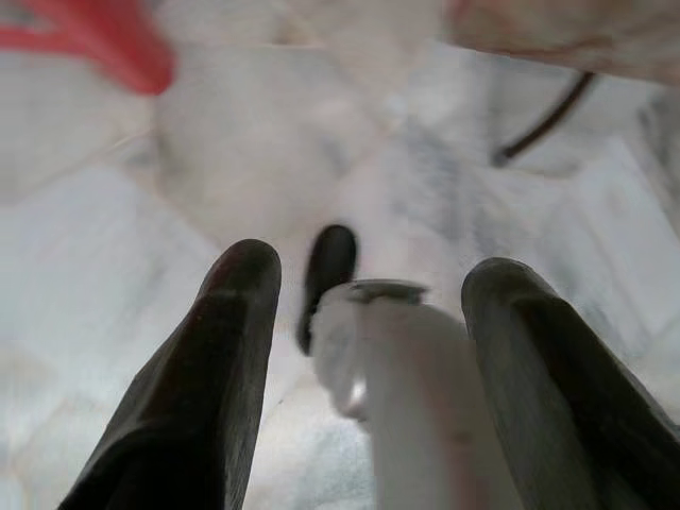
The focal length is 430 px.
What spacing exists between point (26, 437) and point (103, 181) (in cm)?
38.7

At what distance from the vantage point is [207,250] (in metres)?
0.625

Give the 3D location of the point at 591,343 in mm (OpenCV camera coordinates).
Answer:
(39, 14, 66)

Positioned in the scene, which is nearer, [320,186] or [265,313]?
[265,313]

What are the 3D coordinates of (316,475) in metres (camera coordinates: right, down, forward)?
(-0.039, 0.343, 0.663)

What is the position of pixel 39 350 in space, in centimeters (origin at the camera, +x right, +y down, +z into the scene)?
(-43.1, 13.7, 61.2)

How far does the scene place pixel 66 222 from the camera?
60.3 centimetres

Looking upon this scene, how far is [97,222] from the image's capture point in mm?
607

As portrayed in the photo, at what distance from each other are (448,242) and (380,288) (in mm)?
385

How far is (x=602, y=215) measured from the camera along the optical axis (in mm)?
693

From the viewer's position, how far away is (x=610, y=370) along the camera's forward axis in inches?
2.48

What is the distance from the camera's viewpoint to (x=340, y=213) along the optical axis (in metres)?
0.639

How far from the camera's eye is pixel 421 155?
0.644m

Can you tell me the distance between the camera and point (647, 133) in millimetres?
713

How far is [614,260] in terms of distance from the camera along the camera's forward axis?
0.701 metres

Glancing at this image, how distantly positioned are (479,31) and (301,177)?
33.1cm

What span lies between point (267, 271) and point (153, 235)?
58.1 centimetres

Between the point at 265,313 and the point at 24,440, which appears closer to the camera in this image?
the point at 265,313

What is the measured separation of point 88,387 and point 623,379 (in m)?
0.717

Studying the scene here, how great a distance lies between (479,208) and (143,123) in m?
0.506
